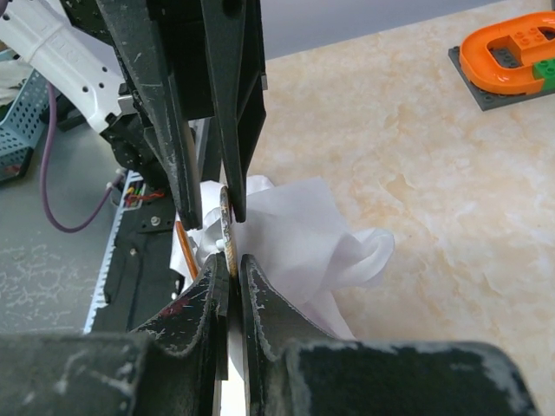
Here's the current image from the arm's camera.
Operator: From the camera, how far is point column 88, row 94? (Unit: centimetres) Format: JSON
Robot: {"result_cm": 42.6}
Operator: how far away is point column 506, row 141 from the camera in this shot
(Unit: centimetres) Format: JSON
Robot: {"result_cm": 47.4}
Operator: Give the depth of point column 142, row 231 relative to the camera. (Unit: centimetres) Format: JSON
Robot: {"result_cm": 52.6}
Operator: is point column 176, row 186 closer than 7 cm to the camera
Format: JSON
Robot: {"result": false}
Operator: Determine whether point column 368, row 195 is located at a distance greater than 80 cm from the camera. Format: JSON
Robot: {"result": false}
